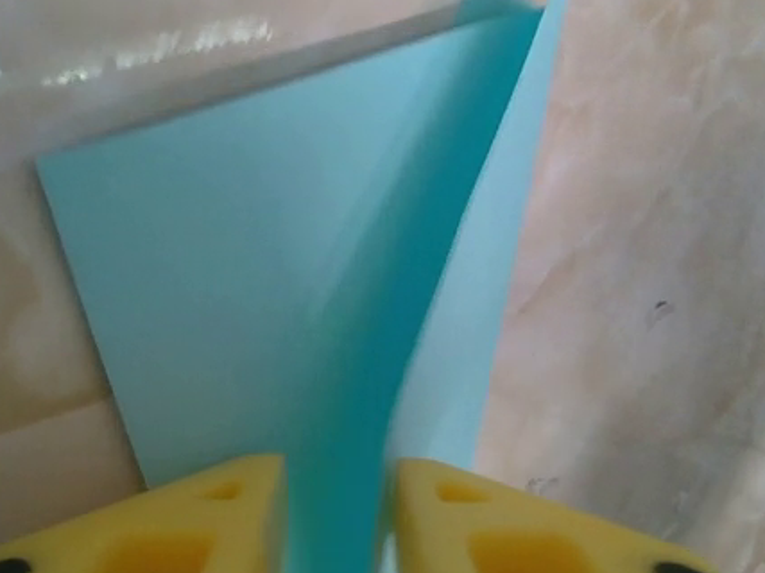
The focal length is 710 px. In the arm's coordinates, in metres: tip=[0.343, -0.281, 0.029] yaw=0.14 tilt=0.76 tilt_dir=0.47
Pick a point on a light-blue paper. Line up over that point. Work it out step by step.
Light-blue paper: at (292, 253)
Where the gripper would land: (311, 471)
Offset right in the image ≈ 0.000 m
Offset up in the image ≈ 0.030 m
Image right, in the arm's axes = (cos(yaw), sin(yaw)) = (cos(0.14), sin(0.14)) = (0.990, 0.140)
Image up, in the arm's axes = (-sin(yaw), cos(yaw)) = (-0.140, 0.990)
Move = offset right × image right + offset up × image up = 0.000 × (0.990, 0.140) + 0.030 × (-0.140, 0.990) = (-0.004, 0.030) m
New position = tip + move = (0.343, -0.281) + (-0.004, 0.030) = (0.339, -0.251) m
Distance to move = √((-0.004)² + 0.030²) = 0.030 m
Lined up to begin with (within 0.02 m)? 0.030 ≥ 0.02, so no
